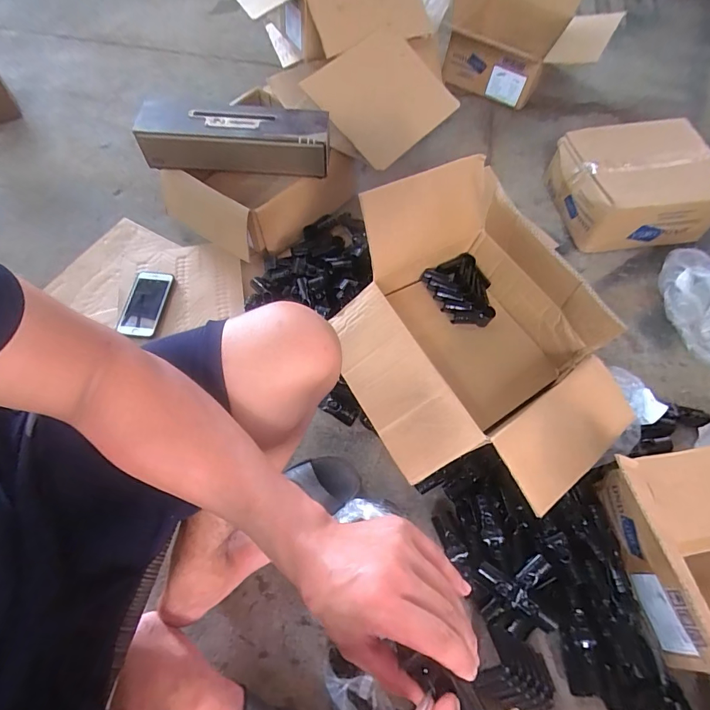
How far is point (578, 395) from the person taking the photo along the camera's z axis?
0.664 metres

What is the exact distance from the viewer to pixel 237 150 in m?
0.887

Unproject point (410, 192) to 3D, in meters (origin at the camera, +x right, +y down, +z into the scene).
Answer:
(0.089, -0.262, 0.650)

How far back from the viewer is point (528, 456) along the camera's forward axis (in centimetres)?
61.1

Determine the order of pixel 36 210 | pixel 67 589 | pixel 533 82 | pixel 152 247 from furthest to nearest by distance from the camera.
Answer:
pixel 533 82, pixel 36 210, pixel 152 247, pixel 67 589

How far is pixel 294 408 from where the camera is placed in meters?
0.410

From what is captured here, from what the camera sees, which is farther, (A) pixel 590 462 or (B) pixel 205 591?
(A) pixel 590 462

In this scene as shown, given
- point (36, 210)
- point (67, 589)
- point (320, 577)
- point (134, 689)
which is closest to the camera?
point (320, 577)

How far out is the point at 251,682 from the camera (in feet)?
1.939

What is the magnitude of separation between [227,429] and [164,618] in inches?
15.27

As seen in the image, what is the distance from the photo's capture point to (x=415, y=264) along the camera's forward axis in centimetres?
74.8

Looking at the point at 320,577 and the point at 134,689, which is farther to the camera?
the point at 134,689

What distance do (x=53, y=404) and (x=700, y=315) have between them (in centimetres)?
115.5

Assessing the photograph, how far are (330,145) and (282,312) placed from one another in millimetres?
718

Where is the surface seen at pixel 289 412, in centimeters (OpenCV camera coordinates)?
(-6.6, 5.8, 40.9)

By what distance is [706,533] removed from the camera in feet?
1.957

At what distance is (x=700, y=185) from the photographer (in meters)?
0.982

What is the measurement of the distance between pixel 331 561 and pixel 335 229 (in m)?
0.813

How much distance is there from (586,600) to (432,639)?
489 mm

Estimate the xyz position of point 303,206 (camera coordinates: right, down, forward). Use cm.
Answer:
(-12.0, -34.6, 94.4)

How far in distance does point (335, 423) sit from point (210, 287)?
43.6 cm

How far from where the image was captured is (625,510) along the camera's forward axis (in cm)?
63.6

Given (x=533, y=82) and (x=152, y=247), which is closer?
(x=152, y=247)
